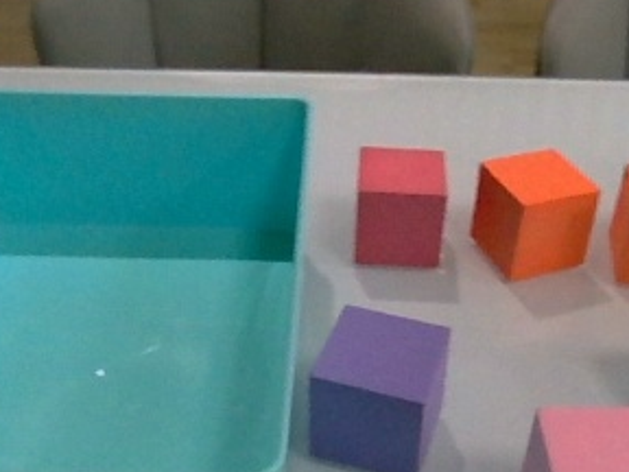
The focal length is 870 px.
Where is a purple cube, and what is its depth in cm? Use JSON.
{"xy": [383, 361], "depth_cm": 43.5}
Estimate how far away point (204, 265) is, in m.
0.595
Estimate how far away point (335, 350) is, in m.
0.439
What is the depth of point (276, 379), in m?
0.513
